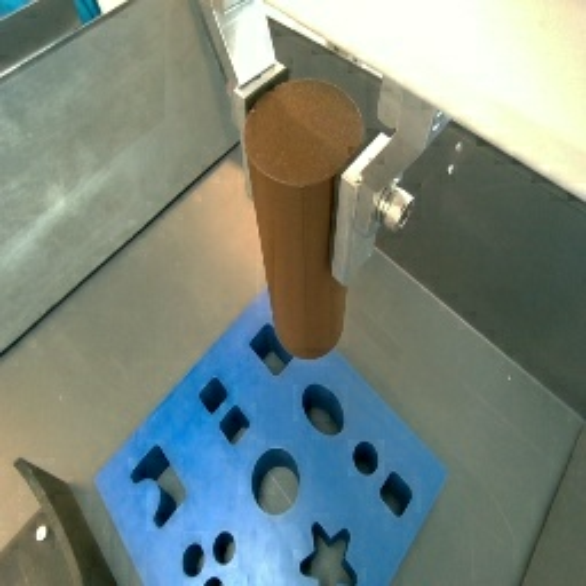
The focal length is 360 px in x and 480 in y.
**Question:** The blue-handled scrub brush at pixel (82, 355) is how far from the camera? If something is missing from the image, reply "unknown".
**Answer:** unknown

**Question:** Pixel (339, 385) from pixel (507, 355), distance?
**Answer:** 8.3 inches

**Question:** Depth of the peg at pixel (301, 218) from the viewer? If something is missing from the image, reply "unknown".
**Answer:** 4.7 inches

